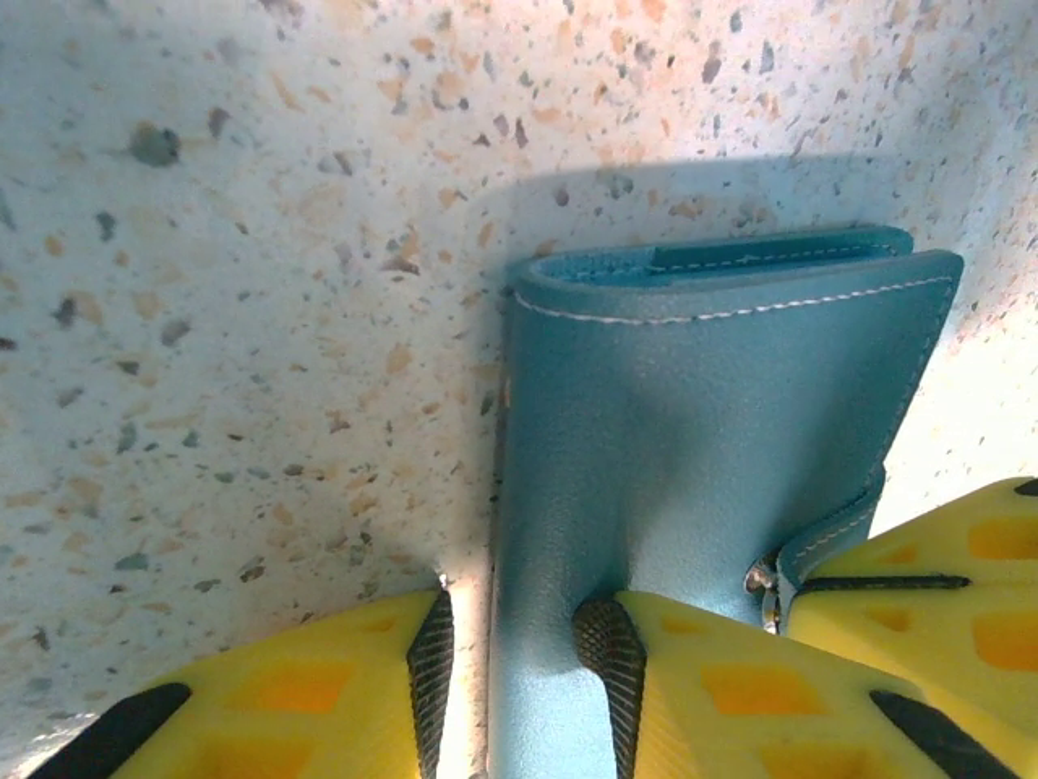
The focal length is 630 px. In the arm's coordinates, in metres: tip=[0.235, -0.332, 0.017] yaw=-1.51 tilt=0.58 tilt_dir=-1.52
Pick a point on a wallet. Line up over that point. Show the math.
Wallet: pixel (711, 393)
Spot straight below the gripper: (527, 620)
Error right in the image ~ 0.025 m
Error up in the image ~ 0.034 m
Image right, in the arm's axes = (cos(yaw), sin(yaw)) = (cos(-1.51), sin(-1.51)) = (0.061, -0.998)
Image up, in the arm's axes = (-sin(yaw), cos(yaw)) = (0.998, 0.061)
Move = error right * image right + error up * image up = 0.025 * (0.061, -0.998) + 0.034 * (0.998, 0.061) = (0.035, -0.023) m
New position = tip + move = (0.235, -0.332) + (0.035, -0.023) = (0.270, -0.355) m
Length of the move = sqrt(0.035**2 + (-0.023)**2) = 0.042 m
Lined up before moving (within 0.02 m)? 0.042 >= 0.02, so no
